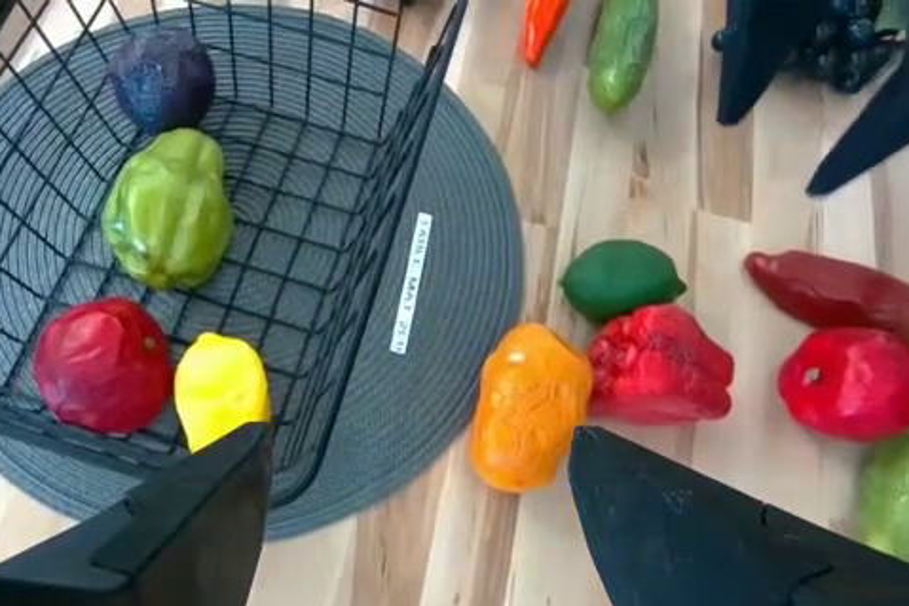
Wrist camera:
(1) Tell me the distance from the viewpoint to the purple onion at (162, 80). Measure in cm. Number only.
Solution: 34.9
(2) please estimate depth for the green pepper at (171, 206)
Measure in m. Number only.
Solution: 0.317
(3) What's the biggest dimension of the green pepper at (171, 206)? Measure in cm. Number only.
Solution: 9.1
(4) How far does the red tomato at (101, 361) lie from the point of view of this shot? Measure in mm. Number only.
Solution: 288
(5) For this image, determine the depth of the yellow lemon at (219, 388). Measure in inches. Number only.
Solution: 11.9
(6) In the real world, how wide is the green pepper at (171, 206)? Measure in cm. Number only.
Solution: 6.3
